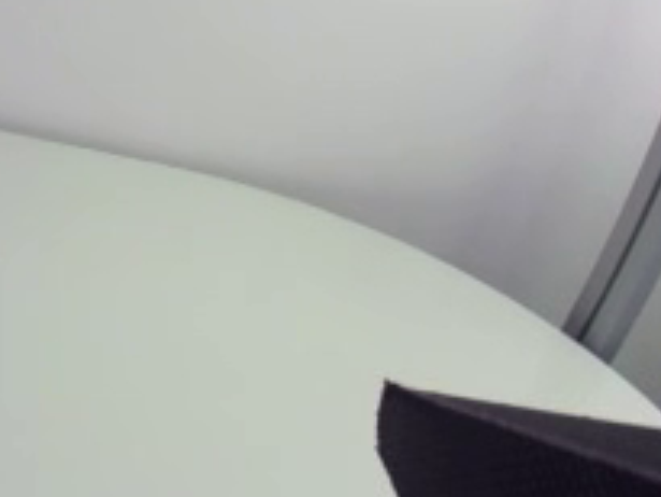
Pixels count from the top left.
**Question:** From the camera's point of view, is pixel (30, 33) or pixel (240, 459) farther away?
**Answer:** pixel (30, 33)

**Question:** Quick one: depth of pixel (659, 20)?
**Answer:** 858mm

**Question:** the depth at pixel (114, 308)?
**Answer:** 508mm

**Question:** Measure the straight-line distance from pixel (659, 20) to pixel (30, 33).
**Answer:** 768mm

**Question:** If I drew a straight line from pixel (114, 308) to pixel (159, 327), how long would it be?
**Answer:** 36mm

